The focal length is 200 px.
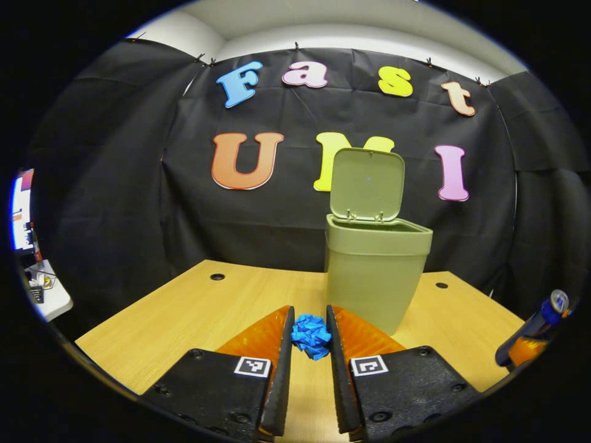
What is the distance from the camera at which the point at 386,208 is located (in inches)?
17.40

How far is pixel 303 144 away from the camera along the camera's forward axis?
2.468 feet

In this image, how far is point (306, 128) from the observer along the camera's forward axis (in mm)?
745

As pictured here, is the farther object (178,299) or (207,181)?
(207,181)

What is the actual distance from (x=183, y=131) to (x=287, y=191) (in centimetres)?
58.8

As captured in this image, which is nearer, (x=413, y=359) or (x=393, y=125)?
(x=413, y=359)

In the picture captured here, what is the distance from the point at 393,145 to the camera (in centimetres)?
68.2

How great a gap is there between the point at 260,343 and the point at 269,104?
3.044 ft

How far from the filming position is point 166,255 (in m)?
0.75

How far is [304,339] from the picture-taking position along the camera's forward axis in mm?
100

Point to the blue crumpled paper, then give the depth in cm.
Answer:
(311, 335), 10.3 cm

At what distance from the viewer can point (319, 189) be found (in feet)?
2.50

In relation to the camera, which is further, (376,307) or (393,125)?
(393,125)

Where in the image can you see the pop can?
[546,311]

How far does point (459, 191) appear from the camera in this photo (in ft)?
2.02

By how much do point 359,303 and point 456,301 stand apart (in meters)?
0.41

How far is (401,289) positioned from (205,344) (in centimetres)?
39.7

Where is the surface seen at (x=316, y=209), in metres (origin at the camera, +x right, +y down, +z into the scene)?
(0.080, -0.054, 0.765)

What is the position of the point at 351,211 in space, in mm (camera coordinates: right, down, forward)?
(134, -27, 461)

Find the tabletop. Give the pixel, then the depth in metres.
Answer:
(210, 304), 0.434 metres
